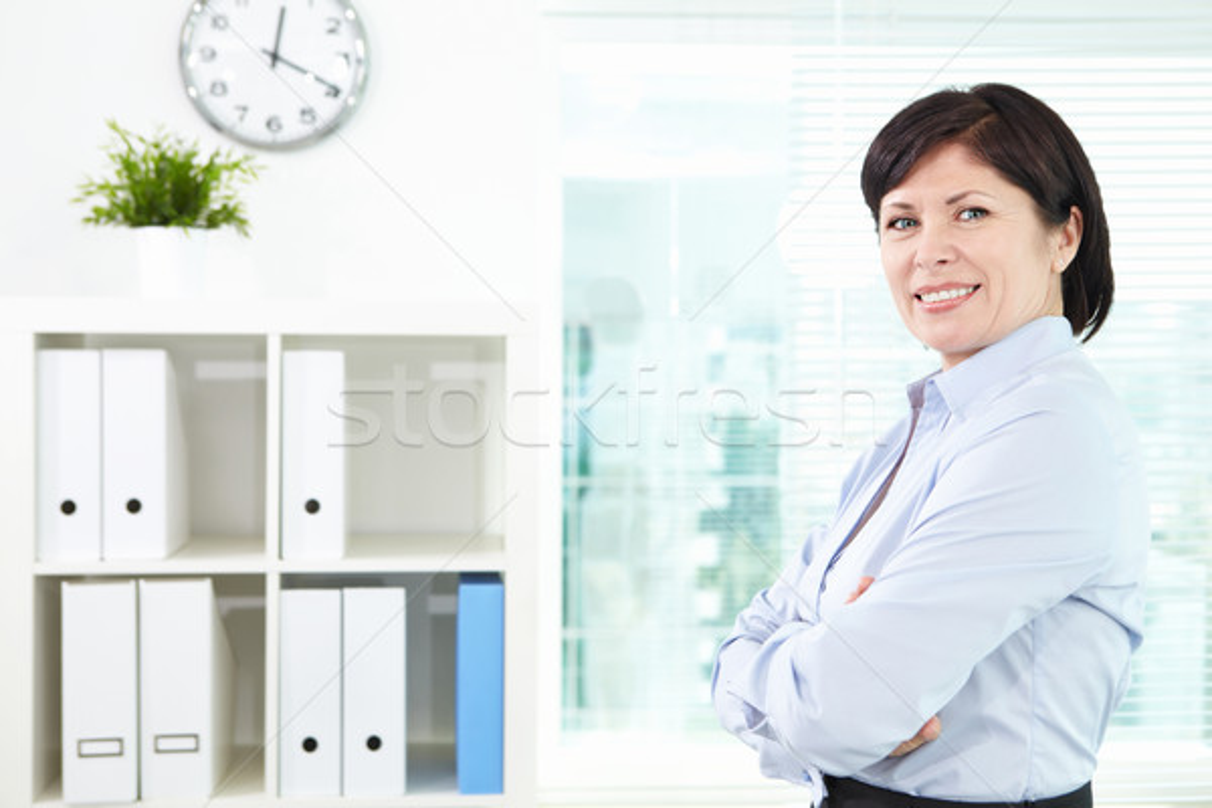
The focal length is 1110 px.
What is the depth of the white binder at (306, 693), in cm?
173.0
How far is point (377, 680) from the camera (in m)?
1.744
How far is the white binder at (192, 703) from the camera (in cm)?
171.7
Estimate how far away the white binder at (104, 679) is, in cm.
169.8
